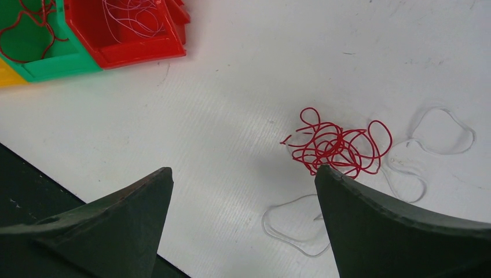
- If you covered the half of the photo that does show the red bin located at (118, 48), which half would stay visible, left or right?
- right
- Which direction, left or right, would you tug the red bin located at (118, 48) to get it farther from the middle of the image?
- left
